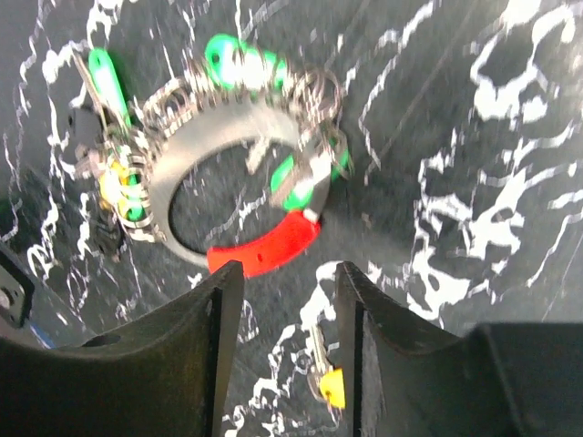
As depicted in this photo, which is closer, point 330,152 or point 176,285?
point 330,152

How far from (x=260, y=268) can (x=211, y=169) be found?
5.9cm

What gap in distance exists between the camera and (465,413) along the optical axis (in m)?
0.038

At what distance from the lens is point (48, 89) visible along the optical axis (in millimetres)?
258

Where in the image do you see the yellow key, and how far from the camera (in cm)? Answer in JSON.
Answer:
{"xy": [331, 387], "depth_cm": 22.1}

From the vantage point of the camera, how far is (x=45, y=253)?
0.327 metres

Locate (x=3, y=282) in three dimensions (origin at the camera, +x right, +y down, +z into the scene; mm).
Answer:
(-264, 59, 369)

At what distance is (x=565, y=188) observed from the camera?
0.463 feet

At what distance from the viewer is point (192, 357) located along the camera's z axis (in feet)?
0.263

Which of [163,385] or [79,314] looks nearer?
[163,385]

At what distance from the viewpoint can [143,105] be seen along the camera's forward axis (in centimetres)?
22.5

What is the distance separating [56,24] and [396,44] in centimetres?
20.3

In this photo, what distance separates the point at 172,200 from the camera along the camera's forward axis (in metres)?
0.238

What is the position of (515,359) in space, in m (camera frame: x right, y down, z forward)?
(0.018, 0.012, 0.031)

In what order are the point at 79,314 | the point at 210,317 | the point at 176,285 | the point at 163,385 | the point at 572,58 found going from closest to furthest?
the point at 163,385, the point at 210,317, the point at 572,58, the point at 176,285, the point at 79,314

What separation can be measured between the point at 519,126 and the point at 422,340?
4.27 inches

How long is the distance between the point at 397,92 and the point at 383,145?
0.88 inches

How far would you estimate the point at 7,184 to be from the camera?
319 millimetres
